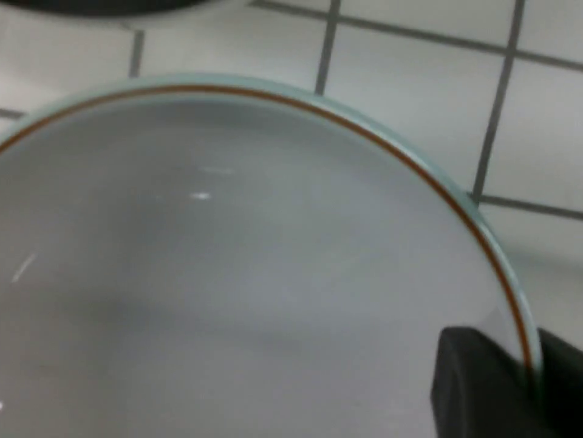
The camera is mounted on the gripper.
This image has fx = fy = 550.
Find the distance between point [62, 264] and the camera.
5.5 in

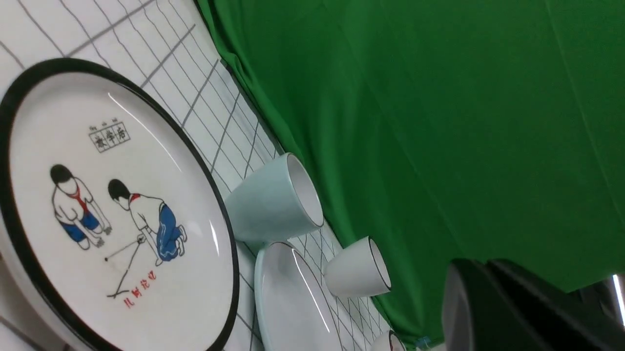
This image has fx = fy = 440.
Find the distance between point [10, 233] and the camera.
6.7 in

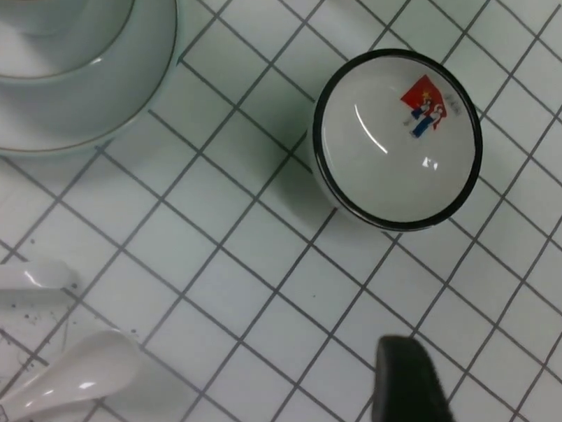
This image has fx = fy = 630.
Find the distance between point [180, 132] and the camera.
16.2 in

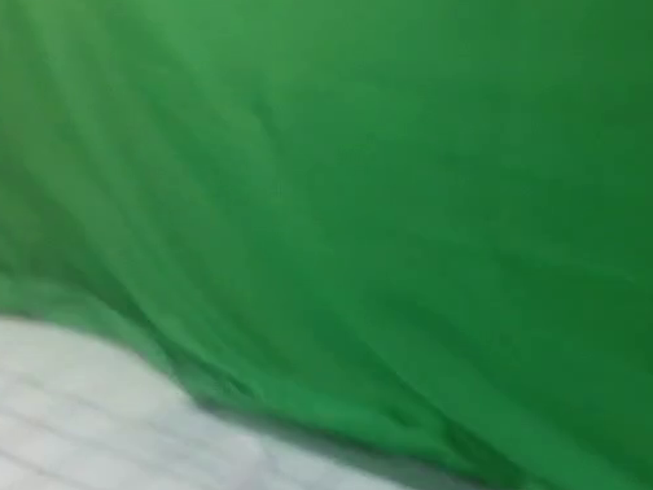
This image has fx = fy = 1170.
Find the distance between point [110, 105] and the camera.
35.1 in

